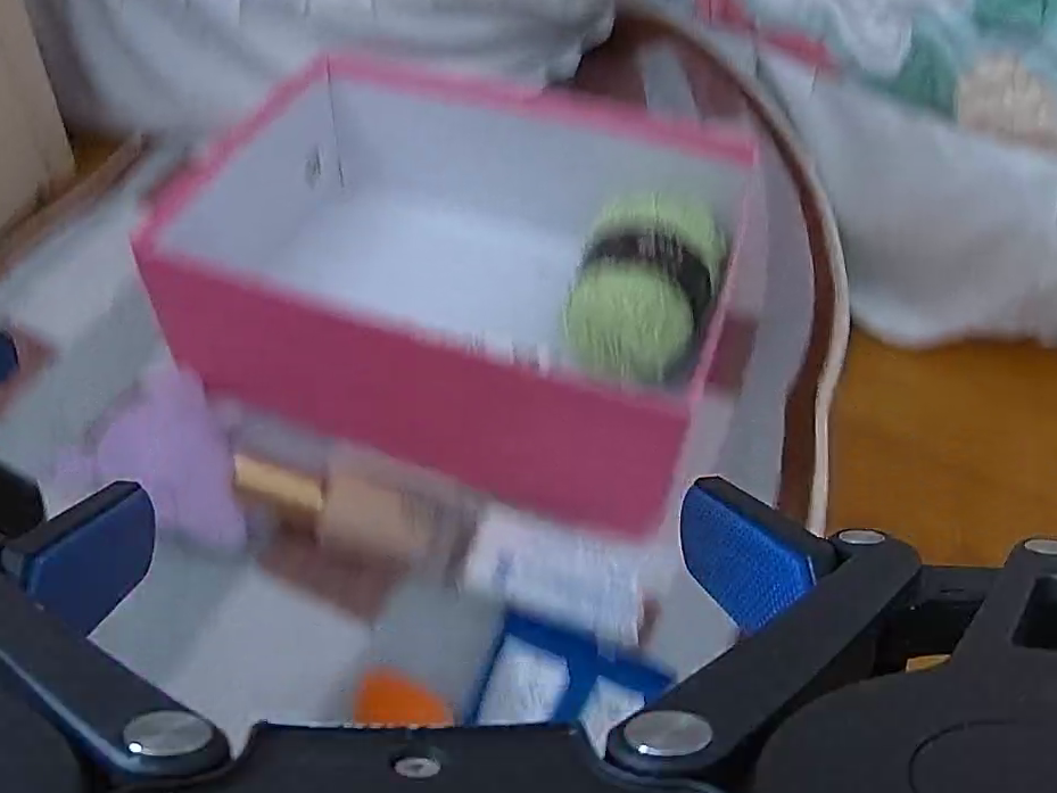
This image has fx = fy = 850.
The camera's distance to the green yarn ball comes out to 401 mm.
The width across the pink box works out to 294 mm.
